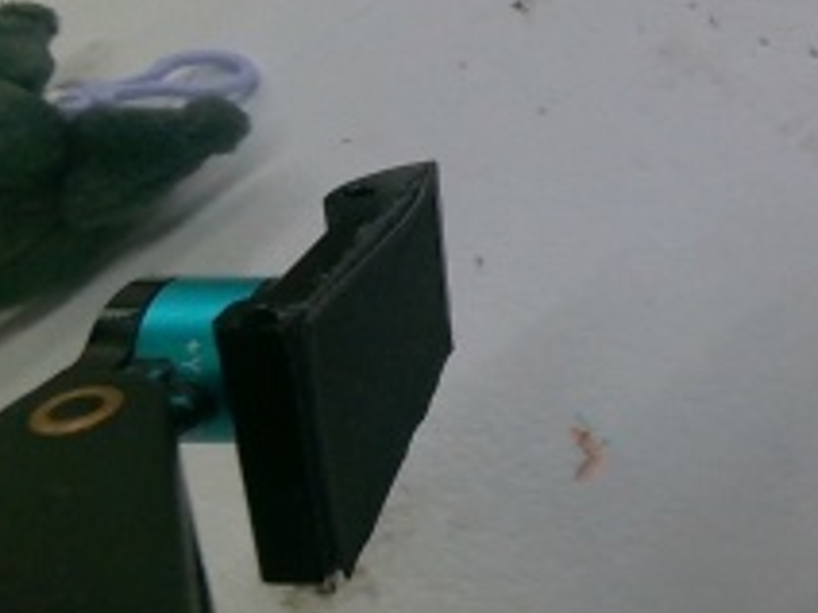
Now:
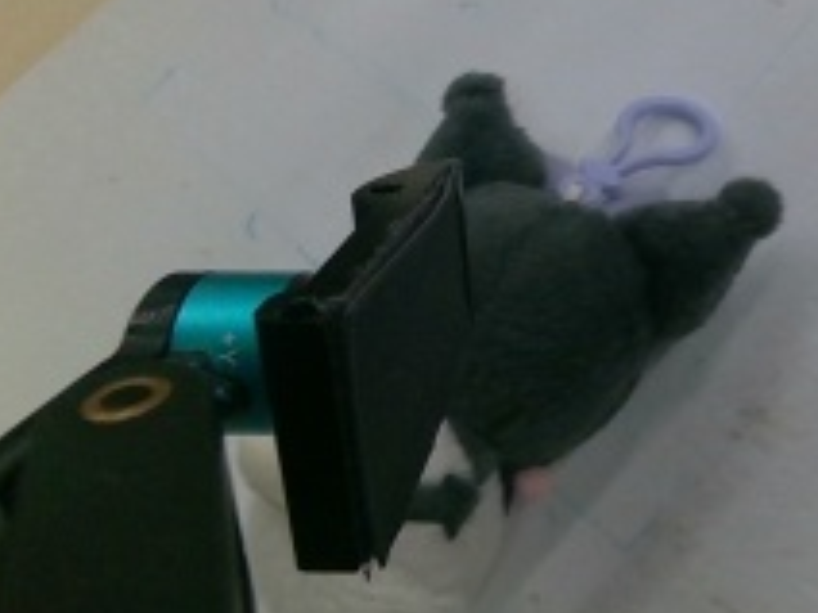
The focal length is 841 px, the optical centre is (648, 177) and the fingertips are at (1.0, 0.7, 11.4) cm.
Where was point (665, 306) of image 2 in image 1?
[69, 185]
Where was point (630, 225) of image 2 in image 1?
[76, 118]
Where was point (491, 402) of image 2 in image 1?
out of view
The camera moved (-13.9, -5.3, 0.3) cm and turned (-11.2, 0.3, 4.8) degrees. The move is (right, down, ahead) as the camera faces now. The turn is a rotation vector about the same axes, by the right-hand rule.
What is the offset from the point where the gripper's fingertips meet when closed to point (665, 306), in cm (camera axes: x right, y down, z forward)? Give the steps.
In image 1: (69, 185)
Lens distortion: small
Corrected for the turn = (69, 185) rotated by (11.2, -0.3, -4.8) degrees = (51, 69)
Disparity in x = 51 - 665 = -614 px
Pixels from centre = 51 - 648 = -597 px
Depth = (focal length × move right - pixels from centre × move ahead) / disparity = (841 × (-13.9) - (-597) × 0.3) / (-614) = (-11689.9 - (-179.1)) / (-614) = -11510.8 / (-614) = 18.7 cm
Right of the camera = (x - centre x) × depth / focal length = (665 - 648) × 18.7 / 841 = 0.4 cm
Down from the camera = (y - centre y) × depth / focal length = (306 - 177) × 18.7 / 841 = 2.9 cm
From the fingertips = (right, down, depth) - fingertips = (0.4, 2.9, 18.7) - (1.0, 0.7, 11.4) = (-0.6, 2.2, 7.3) cm
Is that point where the fingertips would close? no
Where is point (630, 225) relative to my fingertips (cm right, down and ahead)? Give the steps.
In image 1: (76, 118)
Lens distortion: small
Corrected for the turn = (76, 118) rotated by (11.2, -0.3, -4.8) degrees = (43, -1)
Disparity in x = 43 - 630 = -587 px
Pixels from centre = 43 - 648 = -605 px
Depth = (focal length × move right - pixels from centre × move ahead) / disparity = (841 × (-13.9) - (-605) × 0.3) / (-587) = (-11689.9 - (-181.5)) / (-587) = -11508.4 / (-587) = 19.6 cm
Right of the camera = (x - centre x) × depth / focal length = (630 - 648) × 19.6 / 841 = -0.4 cm
Down from the camera = (y - centre y) × depth / focal length = (225 - 177) × 19.6 / 841 = 1.1 cm
From the fingertips = (right, down, depth) - fingertips = (-0.4, 1.1, 19.6) - (1.0, 0.7, 11.4) = (-1.4, 0.4, 8.2) cm
Is that point where the fingertips would close? no
